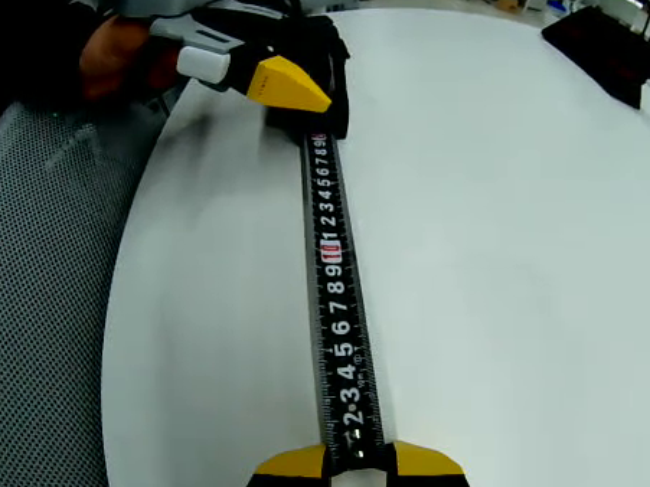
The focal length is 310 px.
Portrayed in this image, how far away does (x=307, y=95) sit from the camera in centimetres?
16.6

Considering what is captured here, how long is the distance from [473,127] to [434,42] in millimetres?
207

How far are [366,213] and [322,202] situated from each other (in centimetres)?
3.1

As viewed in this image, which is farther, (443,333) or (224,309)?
(224,309)

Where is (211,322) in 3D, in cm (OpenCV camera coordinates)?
(-6.3, 4.0, 15.4)

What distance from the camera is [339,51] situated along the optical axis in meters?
0.194

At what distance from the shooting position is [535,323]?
0.125 metres

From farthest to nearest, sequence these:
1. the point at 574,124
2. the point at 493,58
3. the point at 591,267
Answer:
1. the point at 493,58
2. the point at 574,124
3. the point at 591,267

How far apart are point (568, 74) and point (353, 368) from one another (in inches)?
17.40

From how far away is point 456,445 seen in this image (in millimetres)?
103

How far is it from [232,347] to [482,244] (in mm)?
145

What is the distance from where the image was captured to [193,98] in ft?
1.011

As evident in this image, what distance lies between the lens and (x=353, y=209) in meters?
0.179

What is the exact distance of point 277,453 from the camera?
11.1 centimetres

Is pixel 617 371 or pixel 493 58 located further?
pixel 493 58

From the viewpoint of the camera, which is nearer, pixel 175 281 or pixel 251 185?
pixel 175 281

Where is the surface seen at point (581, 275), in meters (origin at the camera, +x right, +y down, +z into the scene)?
(0.148, 0.013, 0.131)

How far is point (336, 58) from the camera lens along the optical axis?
189 millimetres

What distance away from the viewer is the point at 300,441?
11.3 centimetres

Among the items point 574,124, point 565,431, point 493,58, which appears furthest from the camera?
point 493,58

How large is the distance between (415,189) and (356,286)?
0.081 metres

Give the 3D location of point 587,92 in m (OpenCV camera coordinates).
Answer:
(0.304, -0.206, 0.235)

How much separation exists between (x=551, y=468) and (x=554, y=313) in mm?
82
